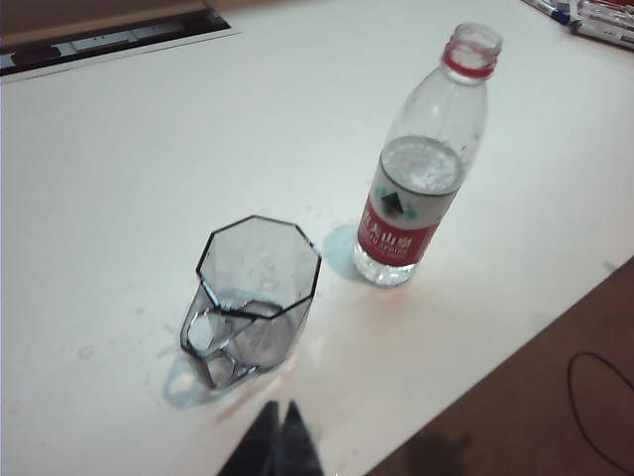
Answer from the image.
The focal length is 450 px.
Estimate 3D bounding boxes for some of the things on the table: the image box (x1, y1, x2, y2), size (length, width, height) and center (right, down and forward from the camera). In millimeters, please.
clear octagonal cup: [180, 215, 321, 390], [101, 80, 101], [-52, 53, 334] mm

